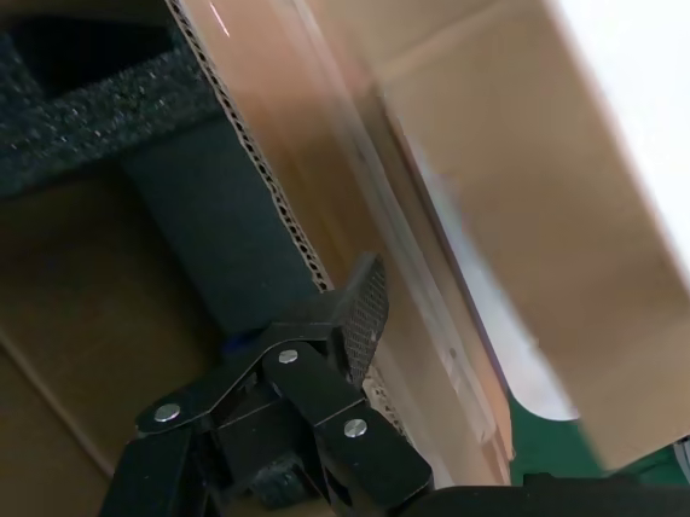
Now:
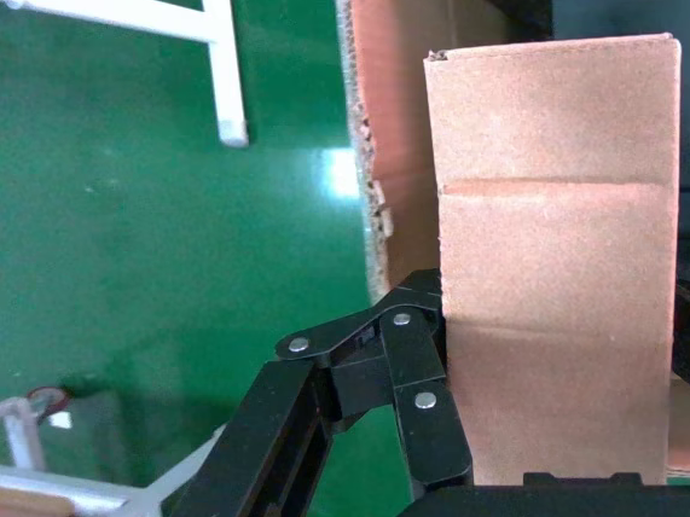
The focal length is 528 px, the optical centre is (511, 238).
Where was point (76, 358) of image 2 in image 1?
out of view
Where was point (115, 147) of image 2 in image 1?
out of view
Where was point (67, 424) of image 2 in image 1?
out of view
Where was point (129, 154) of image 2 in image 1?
out of view
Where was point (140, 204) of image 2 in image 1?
out of view
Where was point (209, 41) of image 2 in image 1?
out of view
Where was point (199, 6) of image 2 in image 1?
out of view
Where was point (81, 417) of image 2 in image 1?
out of view
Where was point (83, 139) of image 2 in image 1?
out of view
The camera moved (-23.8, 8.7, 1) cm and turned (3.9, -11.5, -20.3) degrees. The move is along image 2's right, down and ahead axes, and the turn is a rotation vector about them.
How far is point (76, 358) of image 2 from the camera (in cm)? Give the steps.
Match in image 1: out of view, so can't triangulate
Depth by eye: about 160.2 cm
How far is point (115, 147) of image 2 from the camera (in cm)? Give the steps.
Match in image 1: out of view, so can't triangulate
Depth by eye: about 133.6 cm
